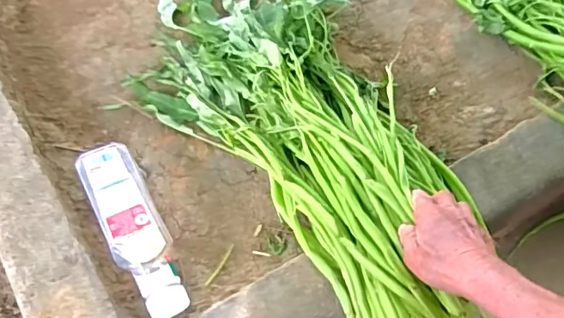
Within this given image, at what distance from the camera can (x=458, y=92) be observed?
66.8 centimetres

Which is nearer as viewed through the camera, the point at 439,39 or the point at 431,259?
the point at 431,259

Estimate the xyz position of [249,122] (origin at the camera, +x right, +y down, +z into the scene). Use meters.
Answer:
(-0.038, -0.043, 0.627)

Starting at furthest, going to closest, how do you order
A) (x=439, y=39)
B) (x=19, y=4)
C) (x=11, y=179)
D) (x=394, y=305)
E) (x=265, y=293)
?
(x=19, y=4)
(x=439, y=39)
(x=11, y=179)
(x=265, y=293)
(x=394, y=305)

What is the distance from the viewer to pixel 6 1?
2.619 feet

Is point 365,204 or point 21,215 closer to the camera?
point 365,204

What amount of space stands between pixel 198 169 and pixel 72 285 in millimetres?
190

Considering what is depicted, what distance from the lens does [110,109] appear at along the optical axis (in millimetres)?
686

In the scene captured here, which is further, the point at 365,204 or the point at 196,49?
the point at 196,49

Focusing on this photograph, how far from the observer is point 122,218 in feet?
1.797

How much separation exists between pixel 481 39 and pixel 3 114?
627 millimetres

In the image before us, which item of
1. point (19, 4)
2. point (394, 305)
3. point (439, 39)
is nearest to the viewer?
point (394, 305)

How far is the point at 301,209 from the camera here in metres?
0.552

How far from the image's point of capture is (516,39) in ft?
2.217

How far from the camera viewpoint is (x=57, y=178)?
63.6 centimetres

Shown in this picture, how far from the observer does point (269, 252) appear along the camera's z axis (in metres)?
0.577

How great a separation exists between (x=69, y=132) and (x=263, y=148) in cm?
26.7

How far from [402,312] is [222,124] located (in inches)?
12.36

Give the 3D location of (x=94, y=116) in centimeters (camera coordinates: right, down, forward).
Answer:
(-24.0, -5.3, 68.7)

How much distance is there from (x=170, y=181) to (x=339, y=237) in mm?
236

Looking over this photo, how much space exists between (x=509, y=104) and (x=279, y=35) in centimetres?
31.5

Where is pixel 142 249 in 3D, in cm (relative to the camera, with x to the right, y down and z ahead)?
(-15.4, 10.2, 57.2)

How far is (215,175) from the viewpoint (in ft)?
2.064
